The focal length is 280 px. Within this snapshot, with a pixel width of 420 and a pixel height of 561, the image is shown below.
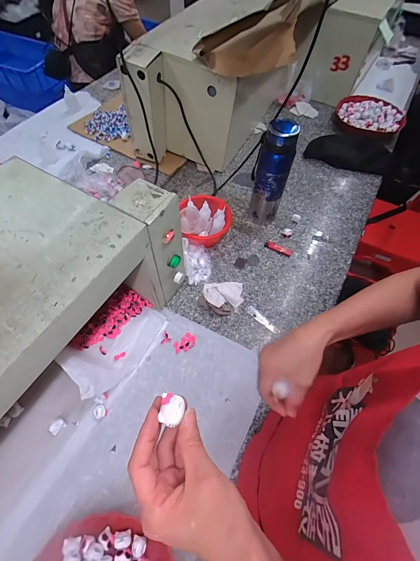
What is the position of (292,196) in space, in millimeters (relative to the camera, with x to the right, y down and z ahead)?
(257, -262, 881)

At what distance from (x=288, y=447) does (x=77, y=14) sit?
172.7cm

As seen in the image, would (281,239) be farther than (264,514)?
Yes

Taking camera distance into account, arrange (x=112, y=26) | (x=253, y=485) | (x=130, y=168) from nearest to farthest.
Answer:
(x=253, y=485) → (x=130, y=168) → (x=112, y=26)

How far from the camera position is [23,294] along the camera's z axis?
366 mm

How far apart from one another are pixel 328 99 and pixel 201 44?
75.0 cm

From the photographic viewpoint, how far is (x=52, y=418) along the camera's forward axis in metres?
0.536

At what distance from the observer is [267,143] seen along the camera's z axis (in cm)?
63.4

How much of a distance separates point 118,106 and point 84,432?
1090 mm

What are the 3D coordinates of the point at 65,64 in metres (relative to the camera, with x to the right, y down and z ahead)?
(-0.679, -1.015, 1.331)

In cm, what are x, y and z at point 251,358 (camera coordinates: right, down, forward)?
(9.1, 17.2, 62.7)

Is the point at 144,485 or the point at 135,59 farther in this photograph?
the point at 135,59

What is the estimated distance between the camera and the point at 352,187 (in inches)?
35.76

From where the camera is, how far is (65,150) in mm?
949

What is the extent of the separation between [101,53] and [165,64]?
852 millimetres

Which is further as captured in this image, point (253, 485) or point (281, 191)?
point (281, 191)

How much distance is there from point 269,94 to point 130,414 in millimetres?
1210

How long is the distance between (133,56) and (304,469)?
912mm

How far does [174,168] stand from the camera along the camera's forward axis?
0.946 metres

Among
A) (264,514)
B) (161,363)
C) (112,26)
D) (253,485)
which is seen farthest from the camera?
(112,26)

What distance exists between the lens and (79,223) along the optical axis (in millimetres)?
431

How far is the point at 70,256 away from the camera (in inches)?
15.71

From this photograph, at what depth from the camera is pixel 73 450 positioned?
0.521 m
